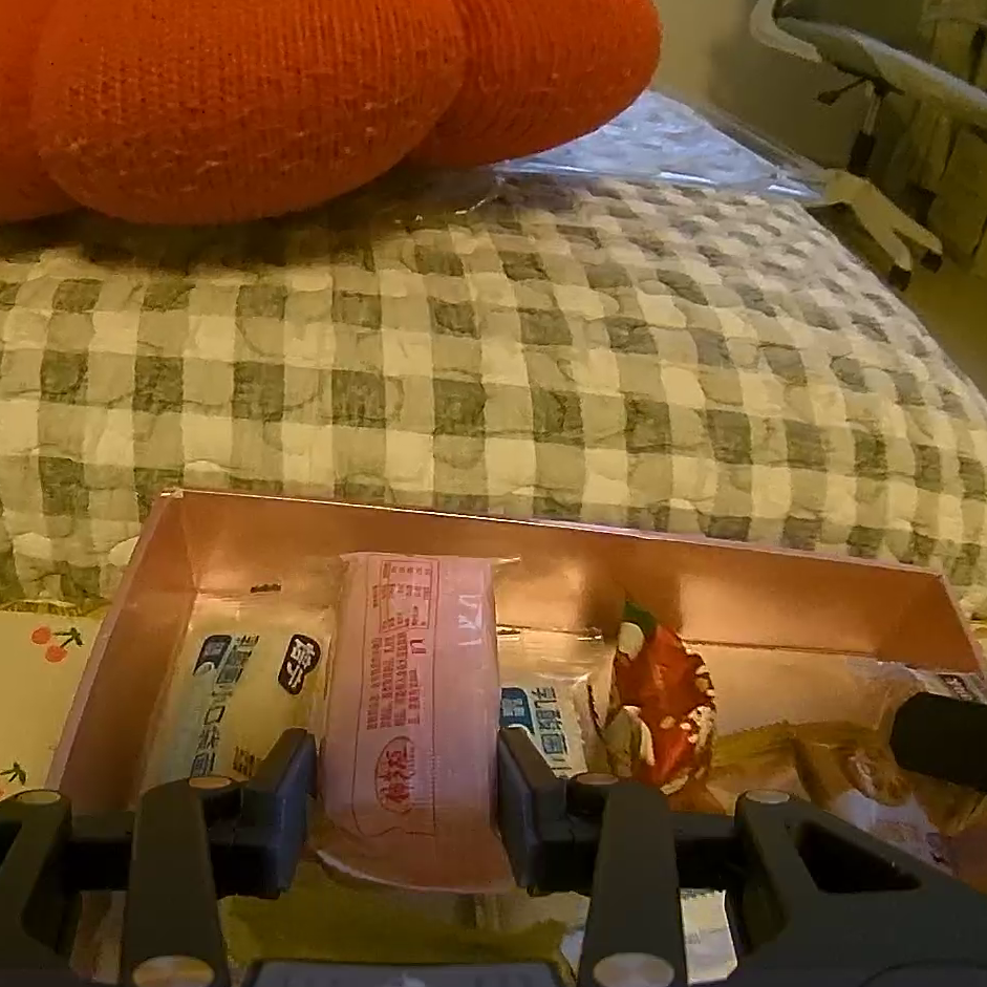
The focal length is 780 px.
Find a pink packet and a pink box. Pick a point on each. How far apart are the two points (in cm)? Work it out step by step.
Pink packet: pixel (410, 692), depth ≈ 15.1 cm
Pink box: pixel (618, 553), depth ≈ 21.9 cm
Gap in the image plane ≈ 6.7 cm
Depth gap = 21.9 - 15.1 = 6.8 cm
Straight-line distance = √(gap in the image plane² + depth gap²) = √(6.7² + 6.8²) = 9.5 cm
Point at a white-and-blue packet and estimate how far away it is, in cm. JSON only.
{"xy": [240, 692], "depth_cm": 19.5}
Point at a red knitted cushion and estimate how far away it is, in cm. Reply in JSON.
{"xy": [240, 42], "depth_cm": 17.9}
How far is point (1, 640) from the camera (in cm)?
22.6
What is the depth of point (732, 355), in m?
0.25
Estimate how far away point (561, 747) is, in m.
0.19
